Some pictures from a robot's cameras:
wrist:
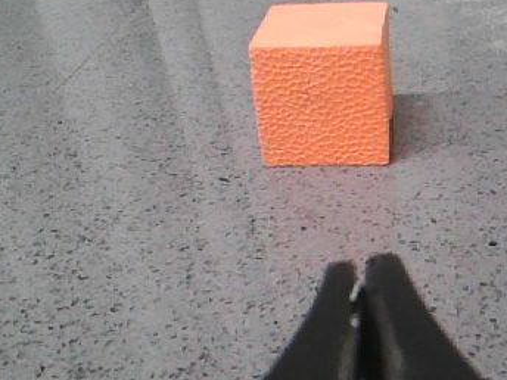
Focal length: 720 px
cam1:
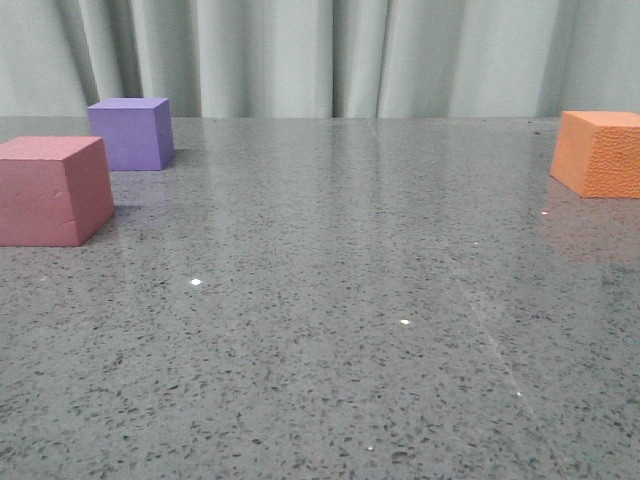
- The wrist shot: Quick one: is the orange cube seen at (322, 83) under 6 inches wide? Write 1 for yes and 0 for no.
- 1
